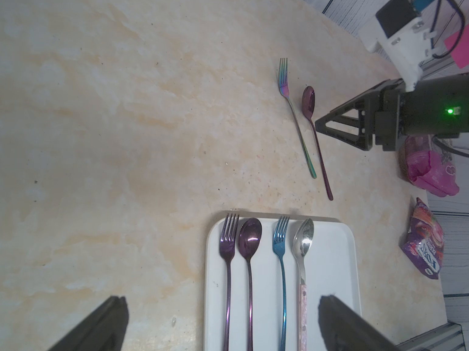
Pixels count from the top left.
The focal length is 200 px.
How far should the hand move laterally to line up with the white tray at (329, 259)? No need to be exact. -> Right 21 cm.
From the wrist camera view, how far is the purple fork at (230, 223) from the fingertips? No need to be exact. -> 18 cm.
Along the approach axis, how far is the purple spoon at (250, 231) ahead of the jaws? No need to be exact. -> 15 cm.
If the gripper moves 40 cm in the direction it points, is it still short of the white tray, or not? Reply YES or NO. -> NO.
